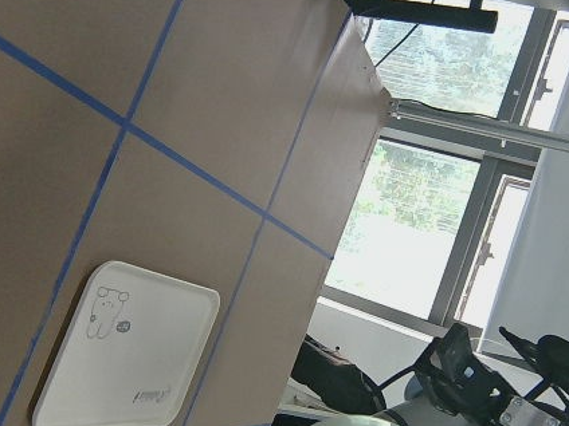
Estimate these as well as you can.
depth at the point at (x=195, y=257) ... 87.5cm
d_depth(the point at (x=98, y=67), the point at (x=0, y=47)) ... 9.9cm
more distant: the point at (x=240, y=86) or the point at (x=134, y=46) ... the point at (x=240, y=86)
